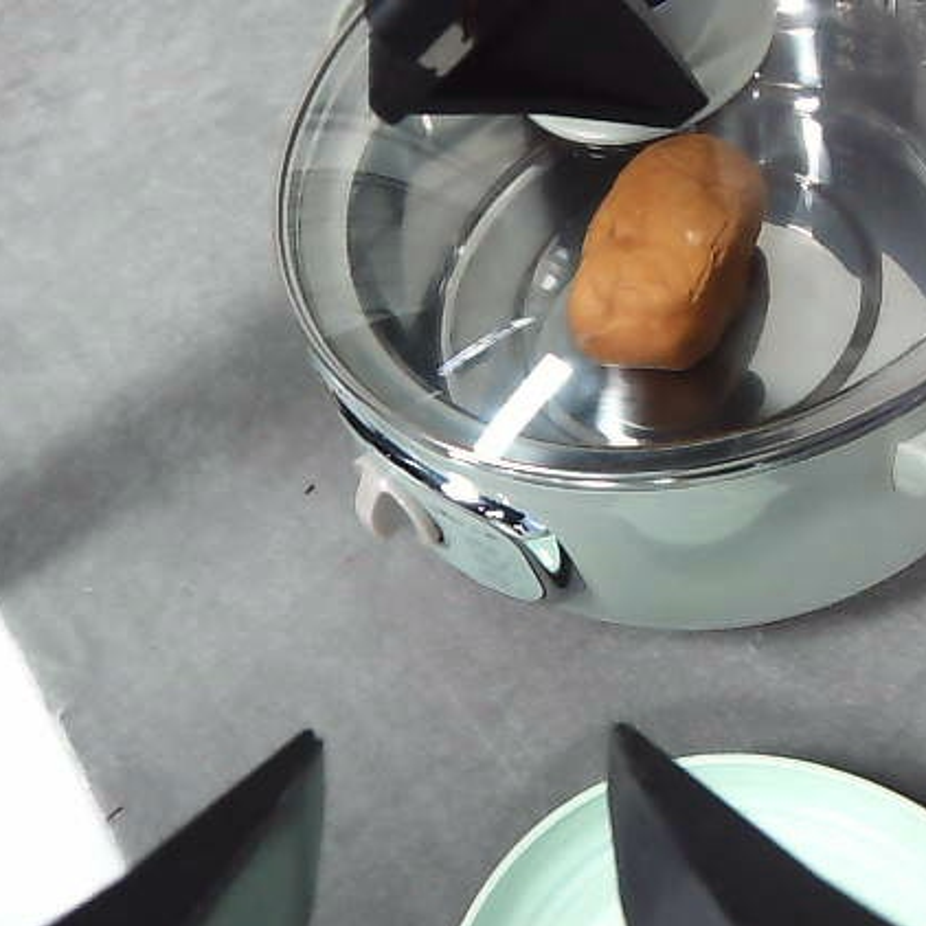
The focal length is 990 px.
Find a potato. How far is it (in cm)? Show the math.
Location: (659, 286)
Endpoints: (638, 366), (702, 135)
Apparent span = √((702 − 638)² + (366 − 135)²) = 240 px
Actual span ≈ 8.2 cm
Depth = focal length × actual span / apparent span = 990 × 8.2 / 240 = 33.8 cm
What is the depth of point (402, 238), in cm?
37.1
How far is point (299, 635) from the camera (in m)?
0.422
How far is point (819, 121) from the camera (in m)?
0.373
